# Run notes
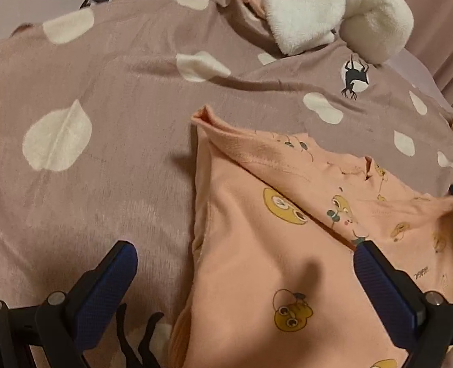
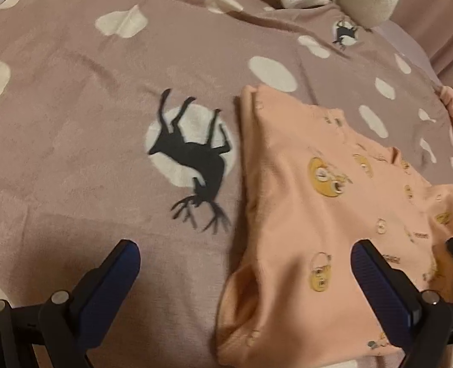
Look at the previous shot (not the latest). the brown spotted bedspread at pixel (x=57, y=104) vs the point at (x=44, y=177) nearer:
The point at (x=44, y=177)
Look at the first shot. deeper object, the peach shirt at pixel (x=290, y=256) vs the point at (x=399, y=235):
The point at (x=399, y=235)
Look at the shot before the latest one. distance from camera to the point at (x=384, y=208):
21.6 cm
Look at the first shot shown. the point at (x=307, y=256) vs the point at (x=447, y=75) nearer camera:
The point at (x=307, y=256)
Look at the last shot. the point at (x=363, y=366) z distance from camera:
13.0 cm
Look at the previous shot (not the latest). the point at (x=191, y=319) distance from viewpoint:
11.3 cm
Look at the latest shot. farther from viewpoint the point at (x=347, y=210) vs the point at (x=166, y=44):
The point at (x=166, y=44)
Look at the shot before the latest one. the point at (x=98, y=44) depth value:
23.1 cm
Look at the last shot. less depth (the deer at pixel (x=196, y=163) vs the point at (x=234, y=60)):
The deer at pixel (x=196, y=163)
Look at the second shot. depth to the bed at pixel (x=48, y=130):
13.8 cm
